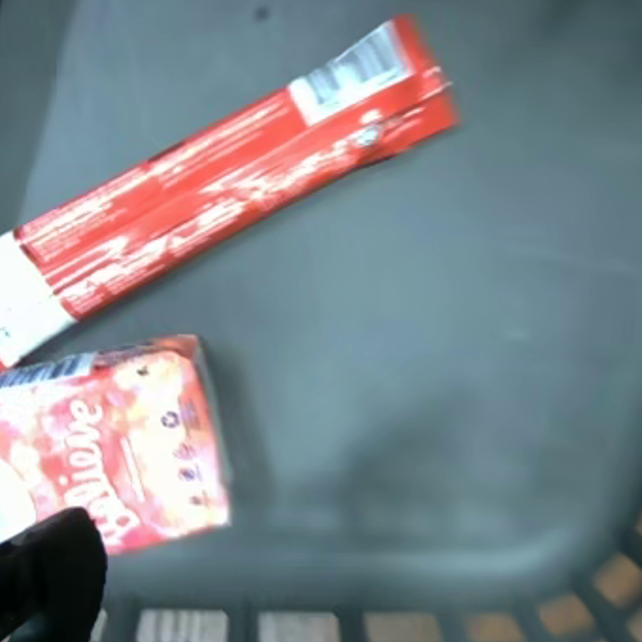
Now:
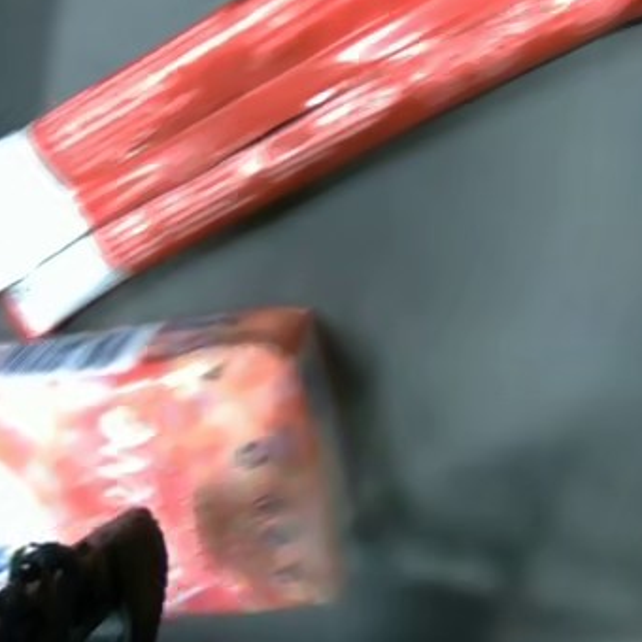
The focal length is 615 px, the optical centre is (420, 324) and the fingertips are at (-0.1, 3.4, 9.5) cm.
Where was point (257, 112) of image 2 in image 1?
[164, 218]
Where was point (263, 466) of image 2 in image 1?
[176, 427]
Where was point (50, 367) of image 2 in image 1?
[26, 381]
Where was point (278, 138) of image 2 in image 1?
[176, 232]
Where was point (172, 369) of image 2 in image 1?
[115, 371]
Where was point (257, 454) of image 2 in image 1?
[173, 419]
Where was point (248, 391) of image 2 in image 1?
[165, 379]
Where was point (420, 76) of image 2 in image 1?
[256, 196]
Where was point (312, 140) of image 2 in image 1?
[197, 232]
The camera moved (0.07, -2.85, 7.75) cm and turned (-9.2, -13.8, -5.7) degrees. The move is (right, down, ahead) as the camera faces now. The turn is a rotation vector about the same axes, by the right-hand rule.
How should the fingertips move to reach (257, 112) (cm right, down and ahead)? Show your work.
Match in image 1: (164, 218)
Lens distortion: small
Corrected for the turn = (164, 218) rotated by (9.2, 13.8, 5.7) degrees = (334, 105)
Disparity in x = 334 - 257 = 77 px
Pixels from centre = 334 - 420 = -86 px
Depth = (focal length * move right - pixels from centre * move ahead) / disparity = (615 * 0.07 - (-86) * 7.75) / 77 = (43.05 - (-666.5)) / 77 = 709.55 / 77 = 9.2 cm
Right of the camera = (x - centre x) * depth / focal length = (257 - 420) * 9.2 / 615 = -2.4 cm
Down from the camera = (y - centre y) * depth / focal length = (112 - 324) * 9.2 / 615 = -3.2 cm
From the fingertips = (right, down, depth) - fingertips = (-2.4, -3.2, 9.2) - (-0.1, 3.4, 9.5) = (-2.3, -6.6, -0.3) cm
Would closing now pinch that exact spot? no
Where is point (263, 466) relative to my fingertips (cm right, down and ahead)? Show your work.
Match in image 1: (176, 427)
Lens distortion: small
Corrected for the turn = (176, 427) rotated by (9.2, 13.8, 5.7) degrees = (334, 308)
Disparity in y = 308 - 466 = -158 px
Pixels from centre = 308 - 324 = -16 px
Depth = (focal length * move down - pixels from centre * move ahead) / disparity = (615 * (-2.85) - (-16) * 7.75) / (-158) = (-1752.75 - (-124)) / (-158) = -1628.75 / (-158) = 10.3 cm
Right of the camera = (x - centre x) * depth / focal length = (263 - 420) * 10.3 / 615 = -2.6 cm
Down from the camera = (y - centre y) * depth / focal length = (466 - 324) * 10.3 / 615 = 2.4 cm
From the fingertips = (right, down, depth) - fingertips = (-2.6, 2.4, 10.3) - (-0.1, 3.4, 9.5) = (-2.5, -1.0, 0.8) cm
Would closing now pinch that exact spot? maybe
